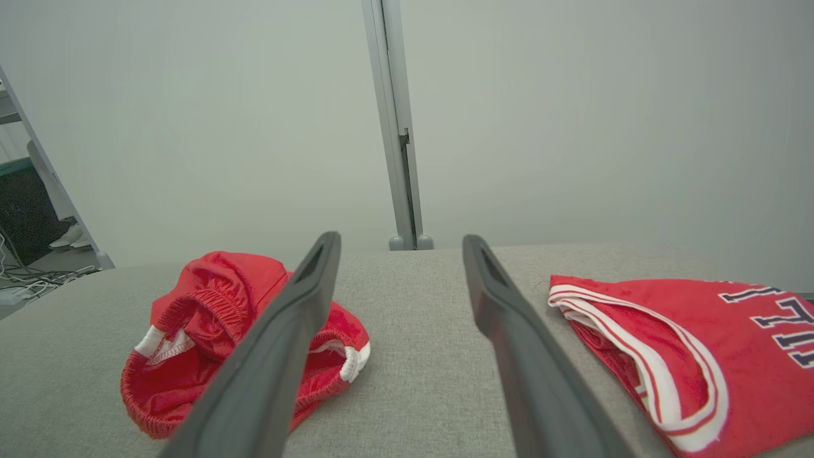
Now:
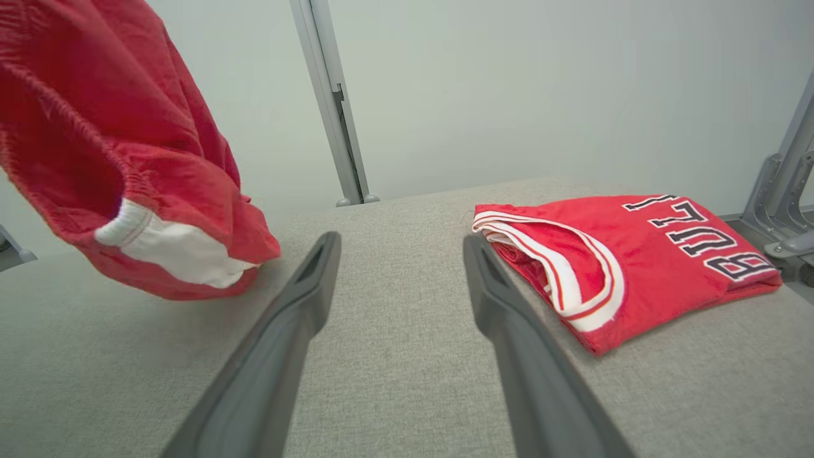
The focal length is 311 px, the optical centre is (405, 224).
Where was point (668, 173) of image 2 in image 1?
[751, 240]
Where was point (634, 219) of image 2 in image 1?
[734, 313]
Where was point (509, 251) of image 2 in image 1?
[592, 335]
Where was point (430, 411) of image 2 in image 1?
out of view
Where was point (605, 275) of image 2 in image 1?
[708, 383]
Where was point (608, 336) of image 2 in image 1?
[713, 457]
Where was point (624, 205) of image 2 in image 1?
[721, 294]
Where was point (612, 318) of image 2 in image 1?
[716, 437]
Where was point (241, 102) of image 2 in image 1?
[314, 139]
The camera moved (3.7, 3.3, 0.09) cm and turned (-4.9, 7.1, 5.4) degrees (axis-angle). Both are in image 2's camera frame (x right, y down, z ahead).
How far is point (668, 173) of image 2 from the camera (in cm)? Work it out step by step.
In image 1: (751, 240)
Lens distortion: too large to triangulate
Estimated depth ≈ 72.1 cm
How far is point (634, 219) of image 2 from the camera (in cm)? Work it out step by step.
In image 1: (734, 313)
Lens distortion: too large to triangulate
Estimated depth ≈ 28.3 cm
